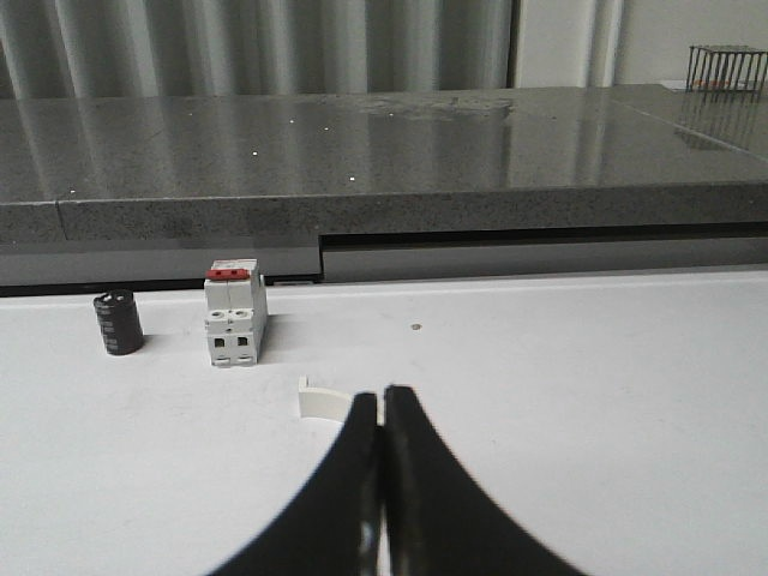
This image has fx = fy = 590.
Question: How long is the black cylinder from one end to the other?
a) 5 cm b) 4 cm
Answer: a)

Question: What's the depth of the white breaker in this frame?
a) 91 cm b) 46 cm c) 23 cm
Answer: b)

Question: How much distance separates the camera from the black cylinder?
a) 29 cm b) 18 cm c) 11 cm d) 47 cm
Answer: d)

